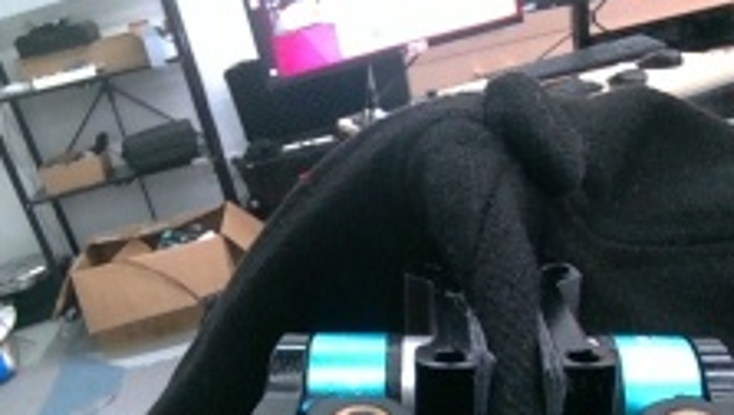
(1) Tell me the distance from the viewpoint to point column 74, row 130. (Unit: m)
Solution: Roughly 2.820 metres.
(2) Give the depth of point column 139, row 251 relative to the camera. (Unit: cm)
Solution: It's roughly 247.9 centimetres from the lens.
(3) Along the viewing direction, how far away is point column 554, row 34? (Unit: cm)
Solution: 219.7 centimetres.
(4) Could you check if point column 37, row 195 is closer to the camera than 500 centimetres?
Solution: Yes
